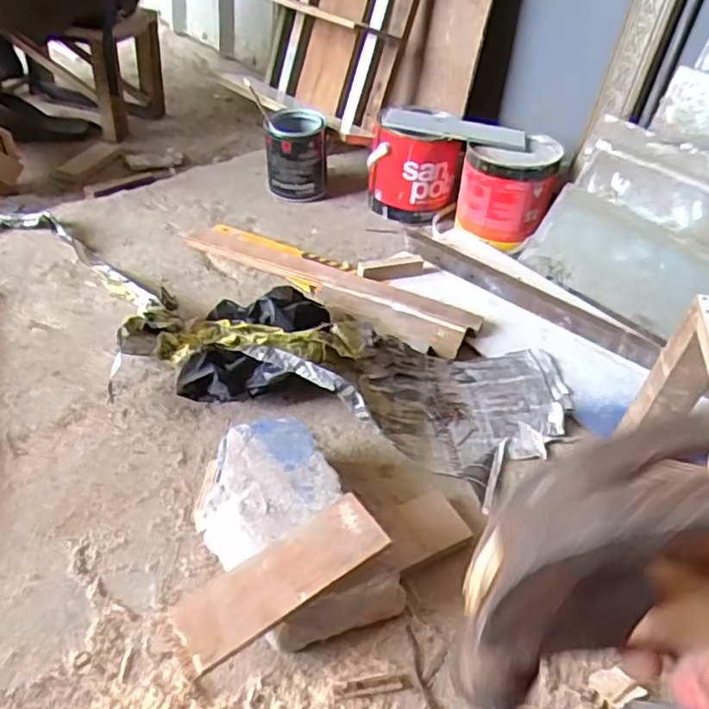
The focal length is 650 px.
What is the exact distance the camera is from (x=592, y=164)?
40.12 inches

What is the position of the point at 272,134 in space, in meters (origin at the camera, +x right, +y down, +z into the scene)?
(-0.134, -0.358, 1.050)

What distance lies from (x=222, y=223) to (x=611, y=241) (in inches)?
23.83

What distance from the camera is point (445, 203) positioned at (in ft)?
3.71

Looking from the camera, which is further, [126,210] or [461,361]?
[126,210]

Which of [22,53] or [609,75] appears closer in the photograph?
[609,75]

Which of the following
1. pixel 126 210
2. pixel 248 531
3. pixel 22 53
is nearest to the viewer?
pixel 248 531

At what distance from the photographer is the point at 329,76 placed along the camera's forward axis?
3.861ft

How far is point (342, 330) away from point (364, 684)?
0.37 metres

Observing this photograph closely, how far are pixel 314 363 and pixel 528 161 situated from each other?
1.754ft

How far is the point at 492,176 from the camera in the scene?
1.00 m

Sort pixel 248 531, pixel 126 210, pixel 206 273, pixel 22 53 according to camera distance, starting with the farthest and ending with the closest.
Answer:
pixel 22 53 > pixel 126 210 > pixel 206 273 > pixel 248 531

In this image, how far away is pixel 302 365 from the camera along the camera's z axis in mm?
701

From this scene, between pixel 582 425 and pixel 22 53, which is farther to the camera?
pixel 22 53

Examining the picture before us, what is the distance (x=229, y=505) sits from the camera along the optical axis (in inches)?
22.81

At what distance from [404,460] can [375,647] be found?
0.21m

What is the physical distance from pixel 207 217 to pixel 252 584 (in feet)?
2.31

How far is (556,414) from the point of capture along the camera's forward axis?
786mm

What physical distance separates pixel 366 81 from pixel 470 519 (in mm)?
788

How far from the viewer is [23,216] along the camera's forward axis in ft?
3.22

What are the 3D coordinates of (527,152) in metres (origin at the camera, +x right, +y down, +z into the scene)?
(0.274, -0.320, 1.024)

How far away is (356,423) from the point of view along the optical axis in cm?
75.0

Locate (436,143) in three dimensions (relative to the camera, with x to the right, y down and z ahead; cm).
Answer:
(13.2, -33.9, 103.8)
